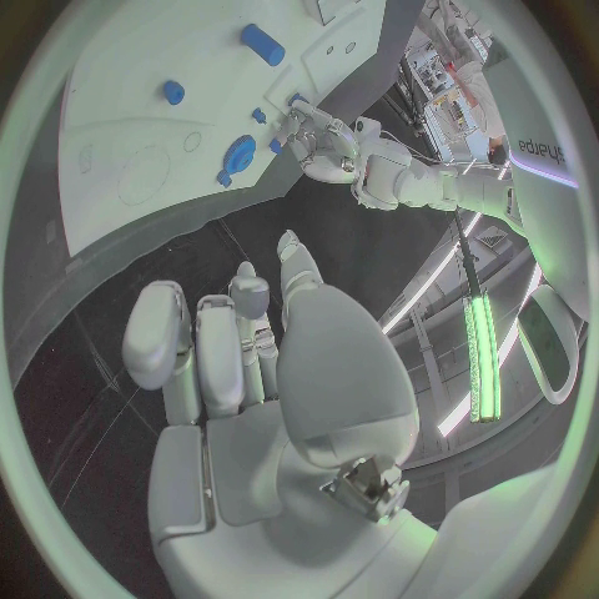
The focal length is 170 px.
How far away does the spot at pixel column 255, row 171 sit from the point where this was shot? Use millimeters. approx. 347 mm
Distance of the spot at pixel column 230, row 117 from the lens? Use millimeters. approx. 156 mm
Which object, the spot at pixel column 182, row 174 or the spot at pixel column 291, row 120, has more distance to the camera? the spot at pixel column 291, row 120
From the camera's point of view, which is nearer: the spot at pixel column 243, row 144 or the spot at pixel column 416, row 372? the spot at pixel column 243, row 144
